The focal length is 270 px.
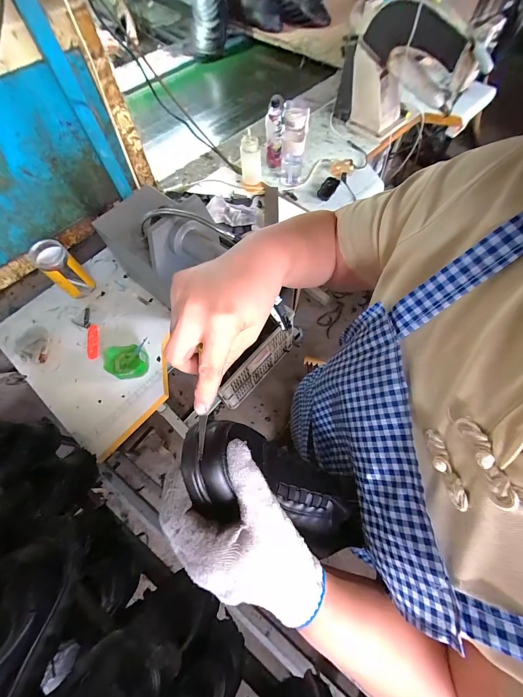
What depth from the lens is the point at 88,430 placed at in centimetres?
72.6

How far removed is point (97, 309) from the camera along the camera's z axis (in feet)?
2.808

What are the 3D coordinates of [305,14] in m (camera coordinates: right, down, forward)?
(0.255, -1.917, 1.571)

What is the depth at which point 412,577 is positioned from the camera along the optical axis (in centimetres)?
21.1

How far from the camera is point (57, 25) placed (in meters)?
0.705

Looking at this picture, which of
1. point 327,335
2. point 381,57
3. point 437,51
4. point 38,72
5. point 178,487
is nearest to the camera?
point 178,487

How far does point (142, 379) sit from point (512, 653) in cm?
76.7

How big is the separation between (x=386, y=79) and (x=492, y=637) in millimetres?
1497

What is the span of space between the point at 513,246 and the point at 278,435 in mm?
1349

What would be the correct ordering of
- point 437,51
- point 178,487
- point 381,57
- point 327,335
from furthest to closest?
1. point 327,335
2. point 381,57
3. point 437,51
4. point 178,487

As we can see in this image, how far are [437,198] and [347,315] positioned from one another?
1.584 m

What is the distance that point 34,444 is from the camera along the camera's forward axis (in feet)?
1.984

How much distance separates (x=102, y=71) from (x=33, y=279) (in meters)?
0.689

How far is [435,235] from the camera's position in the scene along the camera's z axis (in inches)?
8.57

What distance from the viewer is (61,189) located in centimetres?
95.0

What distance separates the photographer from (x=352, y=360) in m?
0.283

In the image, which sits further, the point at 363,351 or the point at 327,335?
the point at 327,335

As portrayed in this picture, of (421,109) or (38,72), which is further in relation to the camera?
(421,109)

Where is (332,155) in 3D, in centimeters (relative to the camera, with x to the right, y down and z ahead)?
(29.7, -81.4, 115.4)

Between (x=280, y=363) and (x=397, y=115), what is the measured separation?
4.077 ft

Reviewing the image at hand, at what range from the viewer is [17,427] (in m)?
0.602

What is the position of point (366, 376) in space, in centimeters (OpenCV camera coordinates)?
(9.9, 2.6, 25.6)

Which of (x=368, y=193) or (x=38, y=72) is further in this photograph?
(x=368, y=193)
